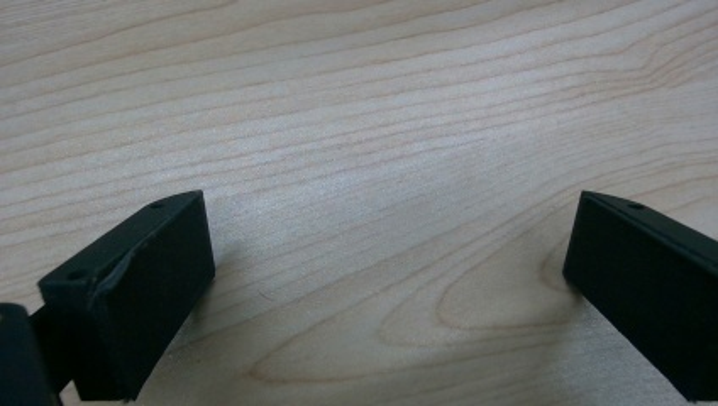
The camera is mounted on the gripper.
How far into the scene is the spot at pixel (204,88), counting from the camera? Approx. 14.2 cm
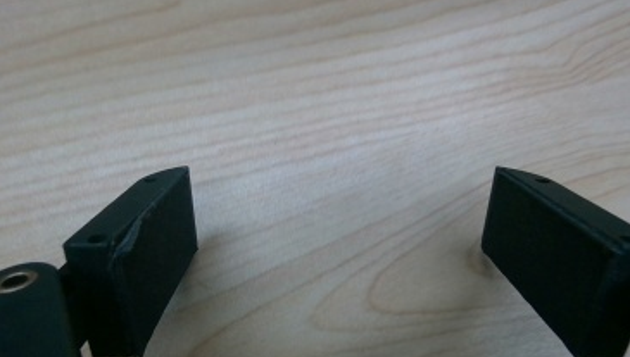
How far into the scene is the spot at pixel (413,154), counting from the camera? Approx. 13.9 cm
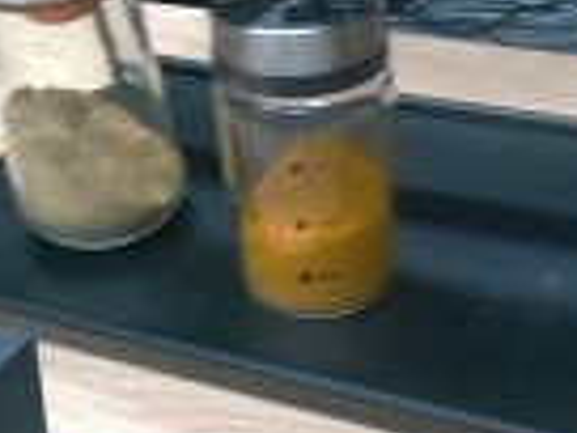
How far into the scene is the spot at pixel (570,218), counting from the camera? Approx. 34.8 cm
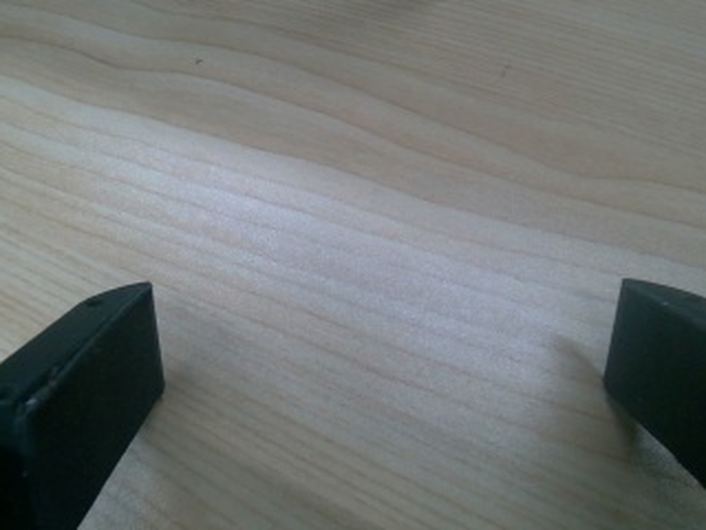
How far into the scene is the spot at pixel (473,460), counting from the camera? Approx. 12.4 cm
